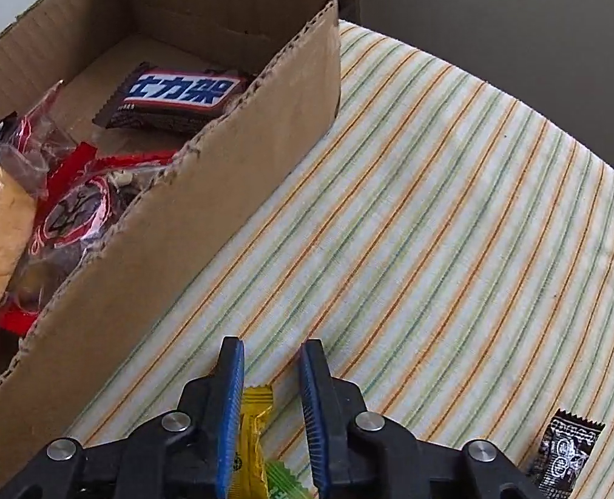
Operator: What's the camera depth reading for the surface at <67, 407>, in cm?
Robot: 9.8 centimeters.
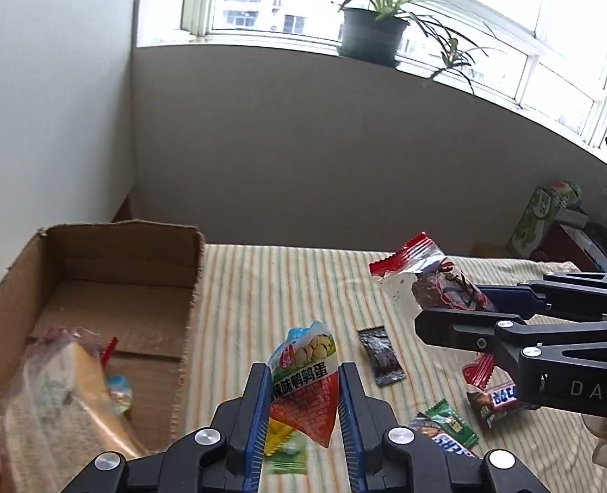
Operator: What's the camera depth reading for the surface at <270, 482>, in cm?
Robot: 16.8 centimeters.
